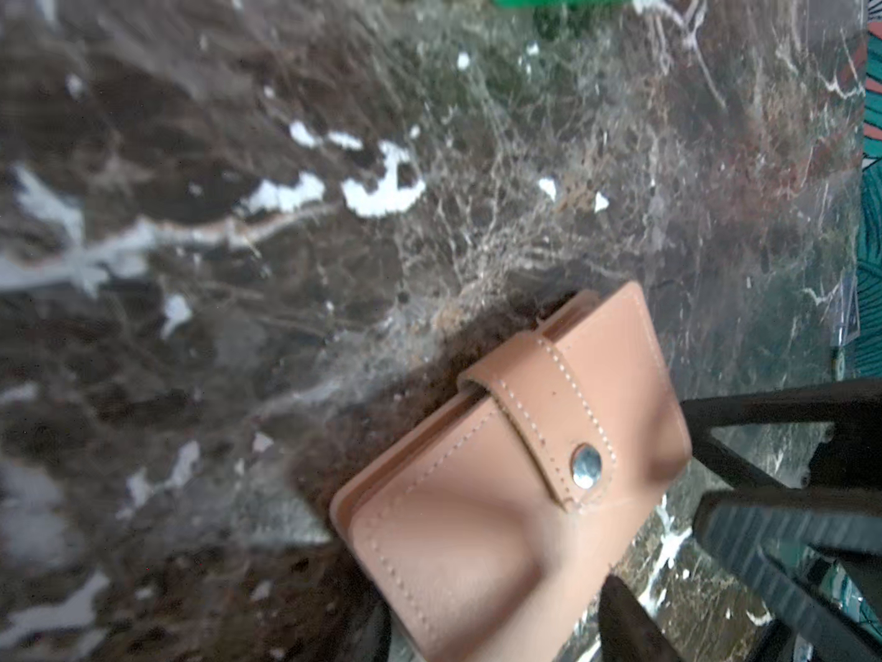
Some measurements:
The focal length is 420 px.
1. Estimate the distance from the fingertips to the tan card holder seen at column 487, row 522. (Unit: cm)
1.9 cm.
